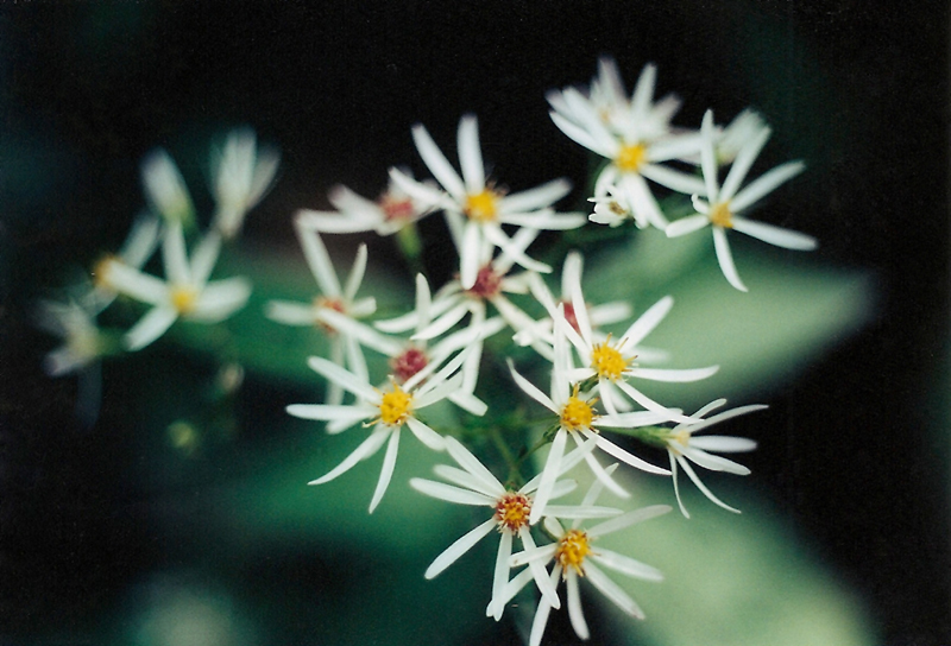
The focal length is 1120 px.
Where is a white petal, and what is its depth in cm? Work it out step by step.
Location: (385, 469)
Edge pixels: (371, 513), (398, 429)
Span in pixels = sqrt((398 - 371)^2 + (513 - 429)^2) = 88 px
Physical span: about 1.0 cm
Depth = focal length * physical span / span in pixels = 1120 * 1.0 / 88 = 12.7 cm
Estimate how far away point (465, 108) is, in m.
0.152
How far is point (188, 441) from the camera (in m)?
0.151
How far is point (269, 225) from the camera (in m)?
0.155
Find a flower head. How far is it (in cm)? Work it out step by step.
Location: (737, 198)
Edge pixels: (709, 111), (744, 291)
Span in pixels = sqrt((744 - 709)^2 + (291 - 111)^2) = 183 px
Physical span: about 2.4 cm
Depth = focal length * physical span / span in pixels = 1120 * 2.4 / 183 = 14.7 cm
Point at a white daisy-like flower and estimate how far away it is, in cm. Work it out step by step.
Location: (583, 425)
Edge pixels: (509, 361), (625, 496)
Span in pixels = sqrt((625 - 509)^2 + (496 - 361)^2) = 178 px
Physical span: about 2.0 cm
Depth = focal length * physical span / span in pixels = 1120 * 2.0 / 178 = 12.6 cm
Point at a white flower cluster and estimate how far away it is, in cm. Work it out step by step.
Location: (177, 259)
Edge pixels: (56, 375), (268, 150)
Span in pixels = sqrt((268 - 56)^2 + (375 - 150)^2) = 309 px
Physical span: about 4.2 cm
Depth = focal length * physical span / span in pixels = 1120 * 4.2 / 309 = 15.2 cm
